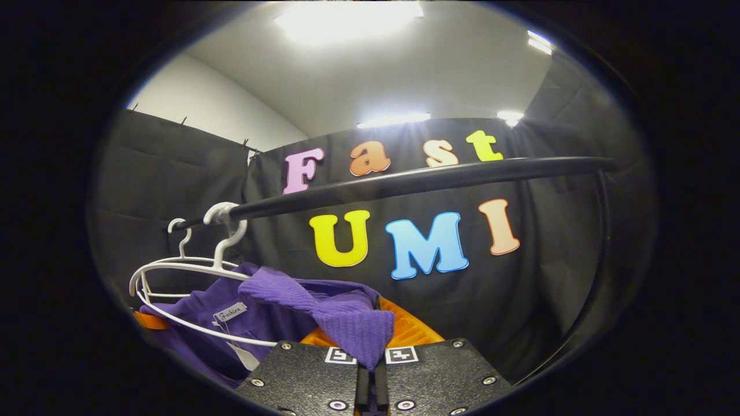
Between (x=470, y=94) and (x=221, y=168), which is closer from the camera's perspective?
(x=221, y=168)

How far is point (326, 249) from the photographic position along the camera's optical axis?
2.986 ft

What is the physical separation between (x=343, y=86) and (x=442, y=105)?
161.5 centimetres

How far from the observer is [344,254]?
885 millimetres

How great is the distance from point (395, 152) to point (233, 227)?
3.244ft

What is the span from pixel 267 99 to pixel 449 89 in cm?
264.6

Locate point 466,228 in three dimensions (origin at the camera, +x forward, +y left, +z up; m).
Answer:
(0.791, -0.446, -0.086)

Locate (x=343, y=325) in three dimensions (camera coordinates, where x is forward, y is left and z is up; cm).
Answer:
(7.4, 1.4, -6.2)

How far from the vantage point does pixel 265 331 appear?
11.6 centimetres

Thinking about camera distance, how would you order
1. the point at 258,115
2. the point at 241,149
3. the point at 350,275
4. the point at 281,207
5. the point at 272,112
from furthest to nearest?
the point at 272,112 → the point at 258,115 → the point at 241,149 → the point at 350,275 → the point at 281,207

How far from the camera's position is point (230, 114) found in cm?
129.2

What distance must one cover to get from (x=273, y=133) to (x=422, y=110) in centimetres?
233.8

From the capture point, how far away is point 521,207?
742mm

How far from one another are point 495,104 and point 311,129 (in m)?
3.328

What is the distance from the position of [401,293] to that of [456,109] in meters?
3.250

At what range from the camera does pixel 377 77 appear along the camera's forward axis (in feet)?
6.068

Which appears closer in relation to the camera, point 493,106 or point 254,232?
point 254,232

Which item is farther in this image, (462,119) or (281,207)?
(462,119)

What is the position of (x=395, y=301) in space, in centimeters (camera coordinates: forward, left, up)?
(74.1, -11.0, -45.1)

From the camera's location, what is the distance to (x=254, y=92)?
64.07 inches

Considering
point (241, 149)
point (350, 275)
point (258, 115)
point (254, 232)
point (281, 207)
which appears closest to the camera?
point (281, 207)

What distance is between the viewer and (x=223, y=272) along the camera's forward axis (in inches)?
5.22

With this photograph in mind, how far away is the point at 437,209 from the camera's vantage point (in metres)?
0.855
